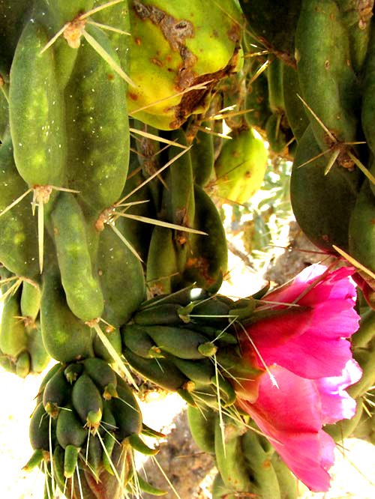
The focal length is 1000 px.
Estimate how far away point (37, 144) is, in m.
0.196
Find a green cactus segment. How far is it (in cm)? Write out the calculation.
Position in the image: (97, 126)
Edges: (92, 26), (98, 215)
Span in the image = sqrt((98 - 92)**2 + (215 - 26)**2) = 189 px
True span ~ 4.0 cm
Depth = focal length * true span / span in the image = 1000 * 4.0 / 189 = 21.2 cm
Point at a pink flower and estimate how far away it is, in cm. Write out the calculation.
Position in the image: (304, 370)
Edges: (295, 473), (315, 264)
Span in the image = sqrt((315 - 295)**2 + (473 - 264)**2) = 210 px
True span ~ 4.6 cm
Depth = focal length * true span / span in the image = 1000 * 4.6 / 210 = 21.9 cm
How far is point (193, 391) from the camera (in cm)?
23.1
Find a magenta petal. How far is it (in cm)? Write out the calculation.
Position in the image: (294, 425)
Edges: (271, 369), (325, 490)
Span in the image = sqrt((325 - 271)**2 + (490 - 369)**2) = 133 px
True span ~ 2.9 cm
Depth = focal length * true span / span in the image = 1000 * 2.9 / 133 = 21.8 cm
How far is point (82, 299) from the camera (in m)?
0.209
